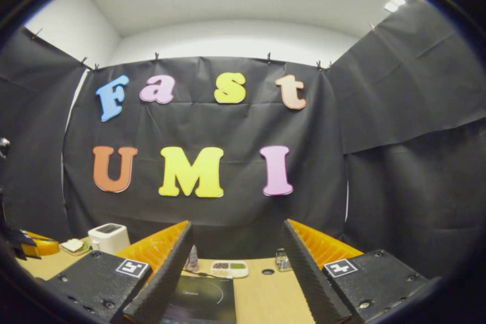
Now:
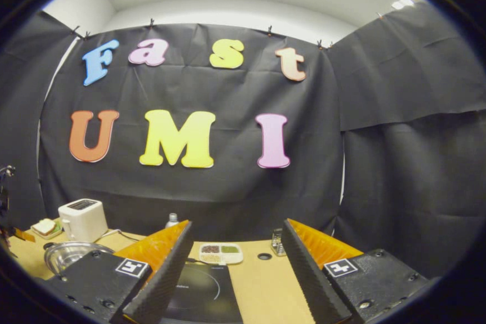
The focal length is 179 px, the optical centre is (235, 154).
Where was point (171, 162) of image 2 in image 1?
[186, 193]
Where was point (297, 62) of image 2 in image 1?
[297, 89]
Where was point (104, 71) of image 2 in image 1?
[119, 108]
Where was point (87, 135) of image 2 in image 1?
[109, 168]
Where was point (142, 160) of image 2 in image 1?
[161, 191]
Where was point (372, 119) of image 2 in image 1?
[371, 142]
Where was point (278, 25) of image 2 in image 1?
[277, 49]
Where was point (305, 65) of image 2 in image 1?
[305, 91]
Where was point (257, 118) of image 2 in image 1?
[261, 150]
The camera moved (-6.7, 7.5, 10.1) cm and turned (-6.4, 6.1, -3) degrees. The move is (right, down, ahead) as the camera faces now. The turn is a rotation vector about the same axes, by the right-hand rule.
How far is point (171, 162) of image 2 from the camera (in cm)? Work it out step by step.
In image 1: (186, 193)
Lens distortion: too large to triangulate
Depth ~ 81.1 cm
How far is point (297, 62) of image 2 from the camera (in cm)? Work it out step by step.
In image 1: (297, 89)
Lens distortion: too large to triangulate
Depth ~ 96.5 cm
